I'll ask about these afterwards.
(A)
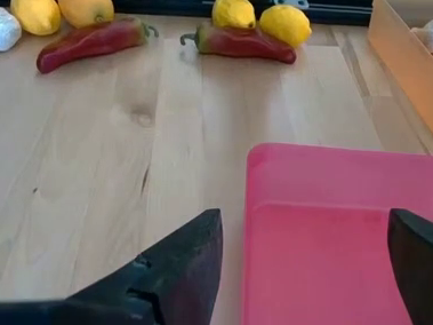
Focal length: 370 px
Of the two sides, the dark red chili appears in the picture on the left.
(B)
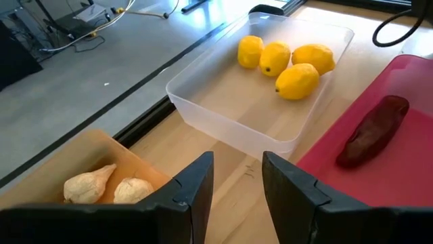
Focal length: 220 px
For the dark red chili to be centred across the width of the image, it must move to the left.
